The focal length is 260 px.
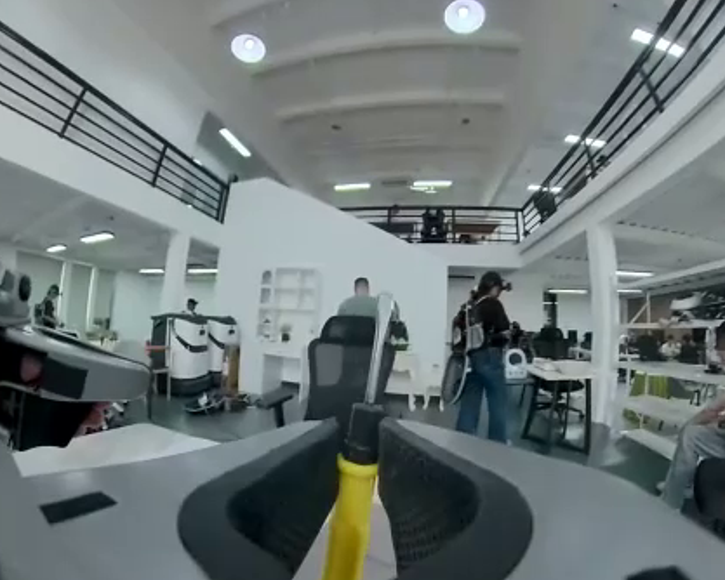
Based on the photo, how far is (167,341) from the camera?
2810 mm

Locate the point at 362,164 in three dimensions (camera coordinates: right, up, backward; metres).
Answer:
(-0.004, 3.650, -7.206)

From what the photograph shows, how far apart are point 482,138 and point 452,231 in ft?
9.25

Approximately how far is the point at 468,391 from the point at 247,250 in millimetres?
3858

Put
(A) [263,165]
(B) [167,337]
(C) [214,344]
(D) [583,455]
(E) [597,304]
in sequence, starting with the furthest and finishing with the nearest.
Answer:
(A) [263,165] → (C) [214,344] → (B) [167,337] → (E) [597,304] → (D) [583,455]

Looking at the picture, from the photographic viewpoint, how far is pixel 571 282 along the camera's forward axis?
5.08 meters

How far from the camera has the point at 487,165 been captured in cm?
651.4

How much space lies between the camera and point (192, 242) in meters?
4.08

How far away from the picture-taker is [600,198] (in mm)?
2244

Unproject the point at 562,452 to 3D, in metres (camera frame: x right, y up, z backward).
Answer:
(1.775, -1.436, -1.764)

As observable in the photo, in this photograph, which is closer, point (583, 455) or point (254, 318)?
point (583, 455)

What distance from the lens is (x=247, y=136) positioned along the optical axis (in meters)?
5.05

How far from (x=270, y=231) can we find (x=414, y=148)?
4585 mm

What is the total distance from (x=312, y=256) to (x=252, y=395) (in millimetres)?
2185

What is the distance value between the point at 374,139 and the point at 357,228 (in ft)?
12.52

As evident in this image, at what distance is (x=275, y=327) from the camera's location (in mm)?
3952

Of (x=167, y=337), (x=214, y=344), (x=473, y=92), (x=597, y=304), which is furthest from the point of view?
(x=473, y=92)

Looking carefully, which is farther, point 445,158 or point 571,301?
point 445,158

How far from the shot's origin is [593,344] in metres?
2.41

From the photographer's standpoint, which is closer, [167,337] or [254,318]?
[167,337]

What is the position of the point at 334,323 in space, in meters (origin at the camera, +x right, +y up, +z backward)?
(-0.160, -0.195, -1.494)

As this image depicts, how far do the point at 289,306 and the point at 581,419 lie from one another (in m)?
4.21

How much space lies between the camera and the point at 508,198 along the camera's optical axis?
286.30 inches
